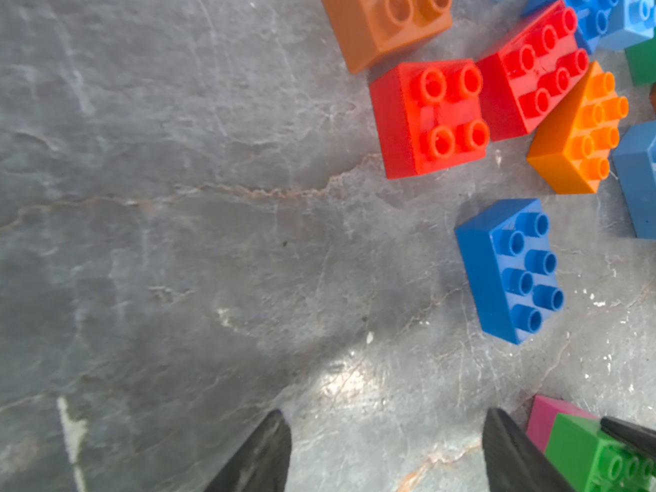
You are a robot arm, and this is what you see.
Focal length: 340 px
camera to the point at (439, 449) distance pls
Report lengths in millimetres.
Approximately 139 mm.
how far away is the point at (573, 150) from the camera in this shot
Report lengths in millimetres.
It's roughly 130 mm from the lens.
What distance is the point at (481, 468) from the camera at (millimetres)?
150 mm or so.
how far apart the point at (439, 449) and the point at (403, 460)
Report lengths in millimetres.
About 19 mm.
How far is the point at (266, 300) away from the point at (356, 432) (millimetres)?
Roughly 58 mm in a straight line.
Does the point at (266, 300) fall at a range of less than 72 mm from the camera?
no
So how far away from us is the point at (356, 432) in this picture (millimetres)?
About 122 mm.
